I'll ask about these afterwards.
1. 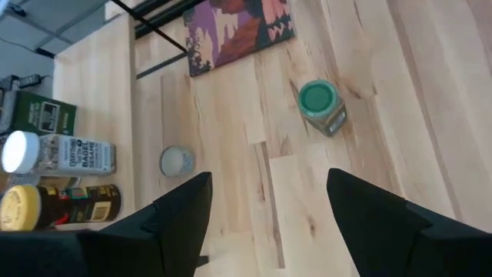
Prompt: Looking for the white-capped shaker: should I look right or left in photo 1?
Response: Left.

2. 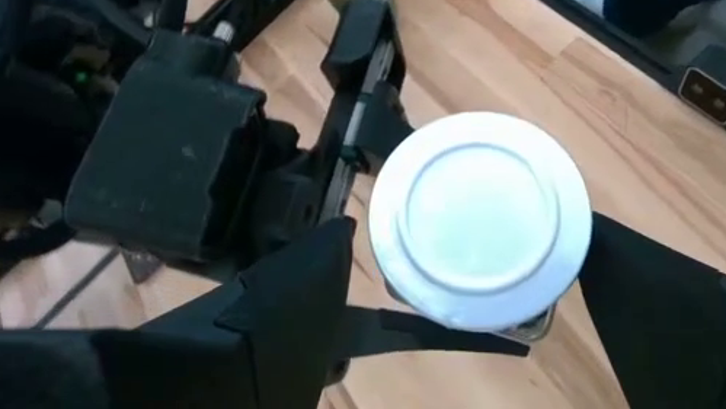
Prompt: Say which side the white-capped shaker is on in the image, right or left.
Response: Right.

